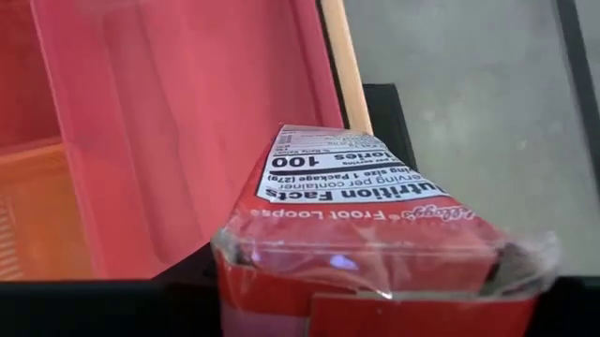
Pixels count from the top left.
point (551, 237) compared to point (118, 93), nearer:
point (118, 93)
point (345, 149) compared to point (540, 235), nearer:
point (345, 149)
